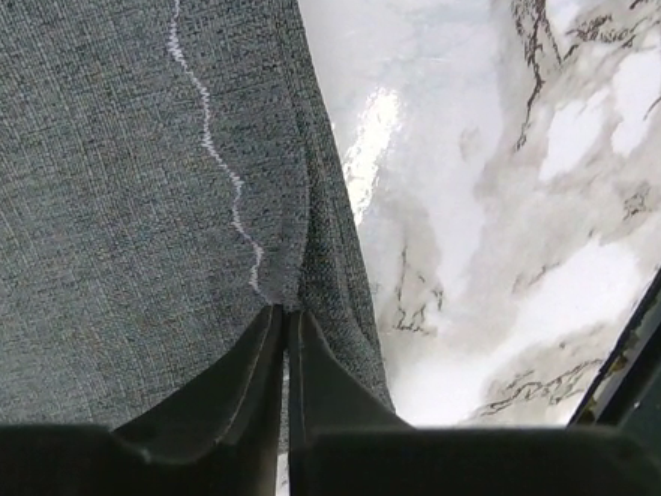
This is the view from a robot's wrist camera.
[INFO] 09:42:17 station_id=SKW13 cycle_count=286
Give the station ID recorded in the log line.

SKW13

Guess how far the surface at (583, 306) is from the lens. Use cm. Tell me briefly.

It's about 18.4 cm away.

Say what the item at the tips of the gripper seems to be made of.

Woven fabric

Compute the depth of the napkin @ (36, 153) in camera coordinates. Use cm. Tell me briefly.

About 14.0 cm from the camera.

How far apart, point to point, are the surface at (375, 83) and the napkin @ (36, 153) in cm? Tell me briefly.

Looks like 8.5 cm.

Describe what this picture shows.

The dark tips of a gripper are at a folded dark grey cloth lying on a shiny white surface with a marble pattern.

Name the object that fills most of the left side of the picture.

It is a dark grey cloth with a pale zigzag line on it.

